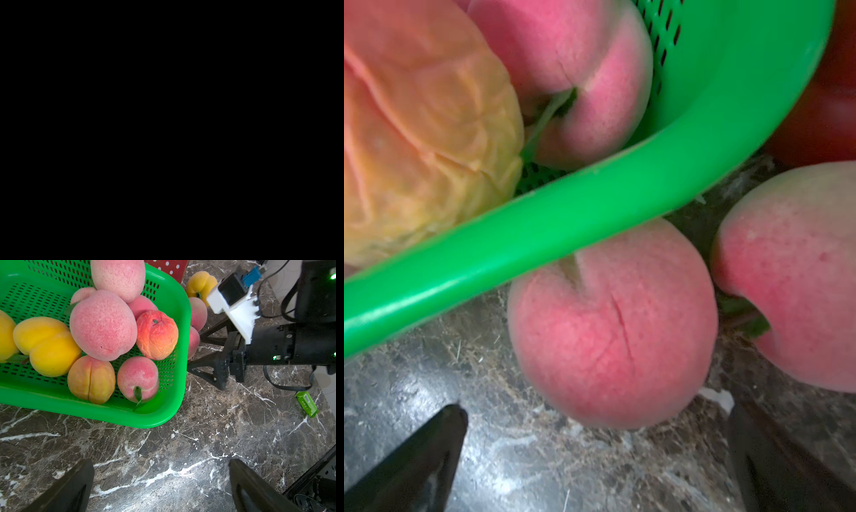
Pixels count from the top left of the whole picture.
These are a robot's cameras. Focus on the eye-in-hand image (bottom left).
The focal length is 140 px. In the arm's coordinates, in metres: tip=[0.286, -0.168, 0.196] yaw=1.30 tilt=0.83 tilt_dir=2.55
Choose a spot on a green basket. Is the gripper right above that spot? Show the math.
Green basket: pixel (180, 352)
Spot straight below the gripper: (127, 445)
Gap right in the image: about 0.065 m
Gap up in the image: about 0.140 m
Image right, in the arm's axes = (cos(yaw), sin(yaw)) = (cos(1.30), sin(1.30)) = (0.267, 0.964)
Image up, in the arm's axes = (-sin(yaw), cos(yaw)) = (-0.964, 0.267)
Move = gap right * image right + gap up * image up = 0.065 * (0.267, 0.964) + 0.140 * (-0.964, 0.267) = (-0.118, 0.100) m
Goal = tip + move = (0.286, -0.168) + (-0.118, 0.100) = (0.168, -0.068) m
Length of the move = sqrt((-0.118)^2 + 0.100^2) = 0.155 m
Lined up (within 0.02 m)? 0.155 >= 0.02, so no
